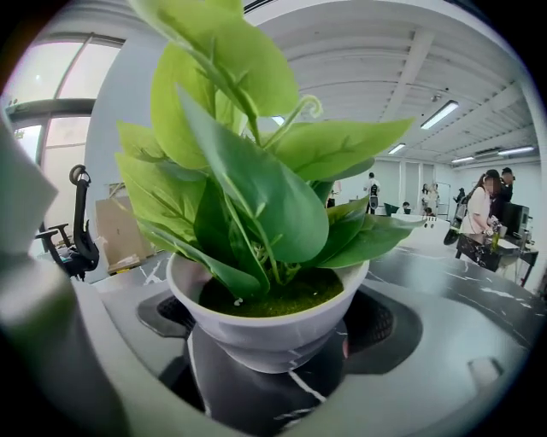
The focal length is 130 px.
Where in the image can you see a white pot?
(269, 320)

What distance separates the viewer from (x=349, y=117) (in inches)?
90.69
